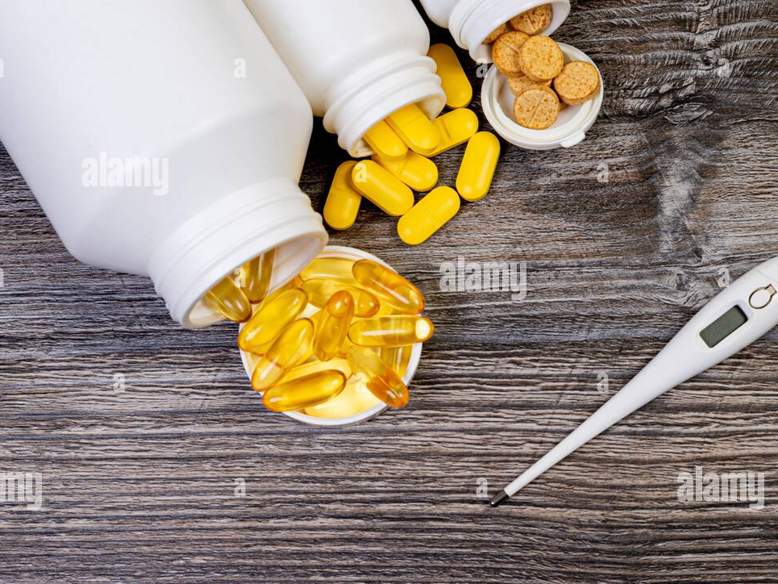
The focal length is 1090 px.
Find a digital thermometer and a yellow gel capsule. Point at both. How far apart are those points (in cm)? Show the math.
Digital thermometer: at (695, 346), depth ≈ 33.4 cm
Yellow gel capsule: at (304, 391), depth ≈ 31.6 cm
Difference across the image ≈ 11.7 cm
Depth difference = 33.4 - 31.6 = 1.8 cm
Straight-line distance = √(difference across the image² + depth difference²) = √(11.7² + 1.8²) = 11.8 cm
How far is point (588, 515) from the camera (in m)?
0.346
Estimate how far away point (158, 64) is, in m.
0.281
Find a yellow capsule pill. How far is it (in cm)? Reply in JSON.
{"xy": [391, 331], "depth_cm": 31.6}
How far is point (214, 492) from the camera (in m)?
0.347
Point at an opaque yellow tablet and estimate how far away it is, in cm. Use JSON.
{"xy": [342, 198], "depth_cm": 34.1}
